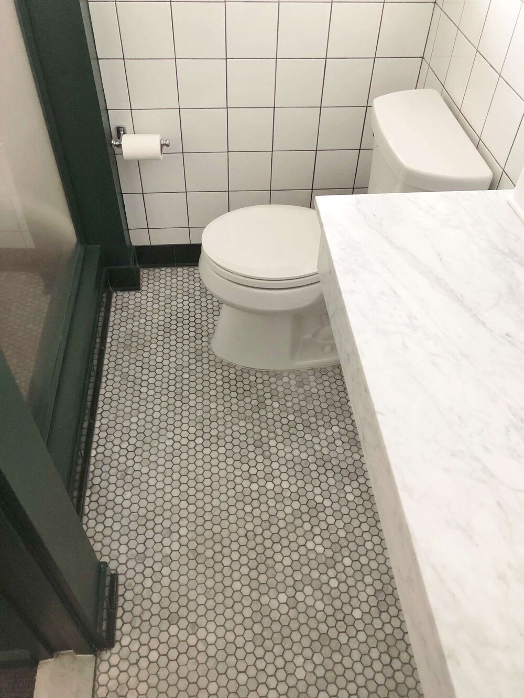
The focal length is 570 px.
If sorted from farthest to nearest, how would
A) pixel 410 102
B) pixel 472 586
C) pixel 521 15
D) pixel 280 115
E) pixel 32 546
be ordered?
pixel 280 115 → pixel 410 102 → pixel 521 15 → pixel 32 546 → pixel 472 586

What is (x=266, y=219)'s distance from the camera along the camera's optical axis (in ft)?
5.46

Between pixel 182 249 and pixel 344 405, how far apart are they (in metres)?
0.86

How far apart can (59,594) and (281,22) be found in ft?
5.02

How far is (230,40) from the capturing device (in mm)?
1623

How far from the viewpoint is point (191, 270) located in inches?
85.2

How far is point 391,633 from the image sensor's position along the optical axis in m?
1.28

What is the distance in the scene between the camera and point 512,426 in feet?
2.21

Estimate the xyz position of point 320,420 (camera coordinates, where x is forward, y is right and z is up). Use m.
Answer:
(1.68, 0.17, -0.21)

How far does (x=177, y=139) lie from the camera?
5.97 feet

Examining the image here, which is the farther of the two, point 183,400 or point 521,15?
point 183,400

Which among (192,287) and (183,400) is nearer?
(183,400)

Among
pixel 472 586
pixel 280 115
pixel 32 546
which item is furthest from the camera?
pixel 280 115

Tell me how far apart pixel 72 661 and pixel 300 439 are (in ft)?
2.55

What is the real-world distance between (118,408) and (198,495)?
0.38 m

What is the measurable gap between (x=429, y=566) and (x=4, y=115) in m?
1.27

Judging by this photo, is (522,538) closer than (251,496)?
Yes

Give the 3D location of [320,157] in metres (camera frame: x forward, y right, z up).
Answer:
(1.91, 0.20, 0.64)

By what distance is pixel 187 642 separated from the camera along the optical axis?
1271mm

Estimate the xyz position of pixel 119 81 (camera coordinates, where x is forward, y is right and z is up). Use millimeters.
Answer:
(1681, -418, 786)

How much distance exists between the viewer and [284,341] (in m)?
1.75

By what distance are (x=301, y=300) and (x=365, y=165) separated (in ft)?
2.23

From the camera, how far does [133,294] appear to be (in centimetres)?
207
